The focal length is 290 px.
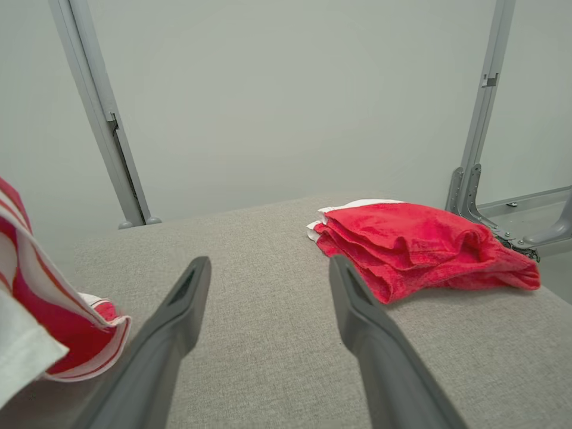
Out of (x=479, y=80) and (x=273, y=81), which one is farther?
(x=479, y=80)

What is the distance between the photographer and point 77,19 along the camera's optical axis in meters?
0.542

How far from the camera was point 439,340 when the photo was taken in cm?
23.8

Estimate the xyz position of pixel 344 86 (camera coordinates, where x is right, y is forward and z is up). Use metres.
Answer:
(0.148, 0.762, 0.325)

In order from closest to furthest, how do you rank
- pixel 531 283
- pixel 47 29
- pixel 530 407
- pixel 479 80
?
pixel 530 407, pixel 531 283, pixel 47 29, pixel 479 80

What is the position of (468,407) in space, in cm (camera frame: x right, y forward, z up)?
(11.6, 19.1, -12.3)

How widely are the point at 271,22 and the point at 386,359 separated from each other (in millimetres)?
744

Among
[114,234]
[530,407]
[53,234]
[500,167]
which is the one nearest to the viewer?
[530,407]

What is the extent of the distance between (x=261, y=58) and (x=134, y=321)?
62.6 centimetres

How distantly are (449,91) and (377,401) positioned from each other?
99.3cm

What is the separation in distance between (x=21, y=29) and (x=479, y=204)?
1.374 m

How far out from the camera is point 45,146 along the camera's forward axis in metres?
0.613

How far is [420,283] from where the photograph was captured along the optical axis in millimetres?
264

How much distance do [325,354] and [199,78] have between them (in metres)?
0.636

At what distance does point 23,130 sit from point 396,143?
3.076 feet

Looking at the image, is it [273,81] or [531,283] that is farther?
[273,81]

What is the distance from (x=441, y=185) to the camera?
100.1 cm

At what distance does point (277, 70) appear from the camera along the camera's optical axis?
696 mm

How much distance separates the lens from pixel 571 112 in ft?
3.383

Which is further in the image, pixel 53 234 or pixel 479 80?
pixel 479 80

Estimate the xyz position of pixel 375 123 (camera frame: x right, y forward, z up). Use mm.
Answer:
(245, 833, 251)

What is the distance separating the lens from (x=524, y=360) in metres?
0.221

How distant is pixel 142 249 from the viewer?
1.212 feet
